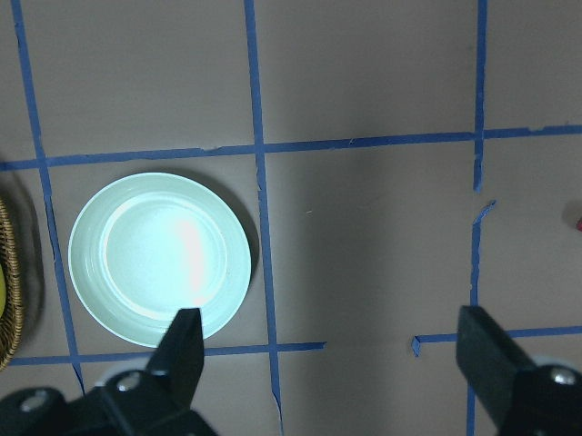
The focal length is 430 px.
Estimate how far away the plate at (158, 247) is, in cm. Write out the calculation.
Physical size ≈ 19.8 cm
Edge pixels: (70, 273), (247, 243)
Apparent size = √((247 − 70)² + (273 − 243)²) = 180 px
Distance = focal length × physical size ÷ apparent size = 430 × 19.8 ÷ 180 = 47.3 cm
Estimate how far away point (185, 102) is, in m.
0.453
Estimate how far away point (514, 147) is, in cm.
46.5
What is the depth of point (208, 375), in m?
0.517
